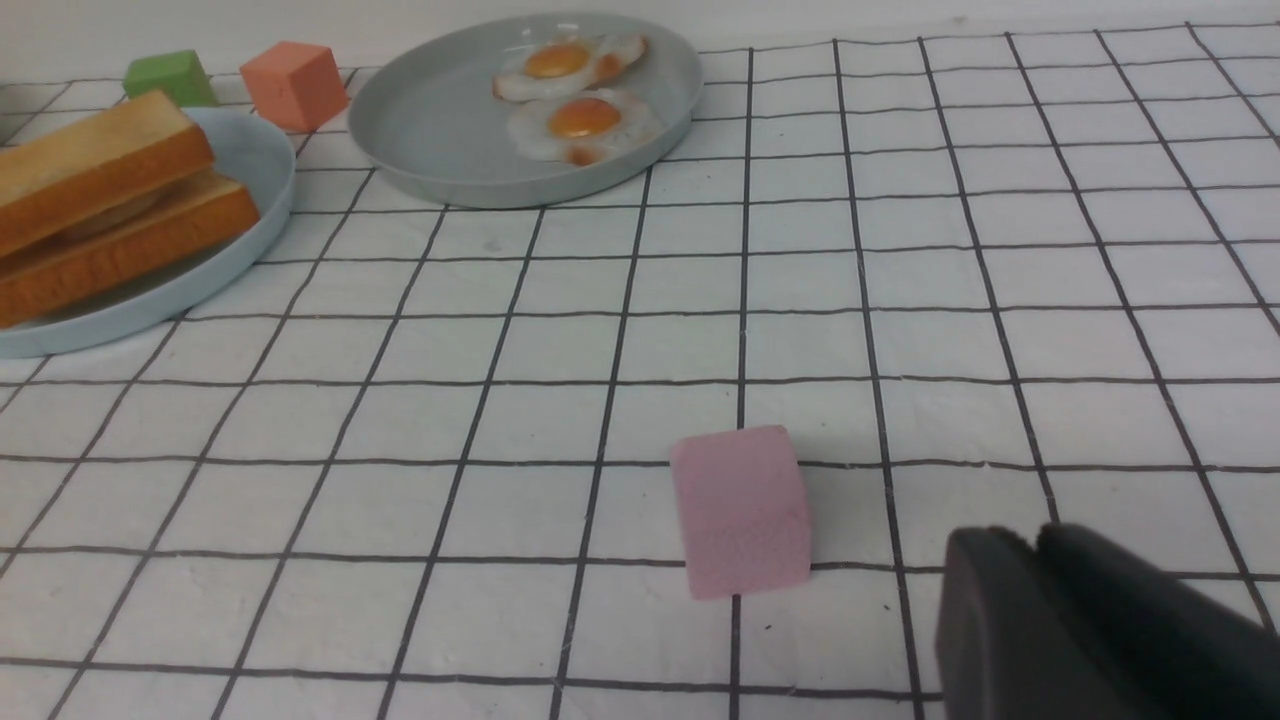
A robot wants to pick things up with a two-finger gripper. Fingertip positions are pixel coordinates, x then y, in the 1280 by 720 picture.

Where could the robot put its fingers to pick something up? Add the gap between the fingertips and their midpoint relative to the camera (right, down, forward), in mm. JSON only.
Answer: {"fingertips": [[644, 551], [833, 520]], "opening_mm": 58, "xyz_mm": [24, 48, 272]}

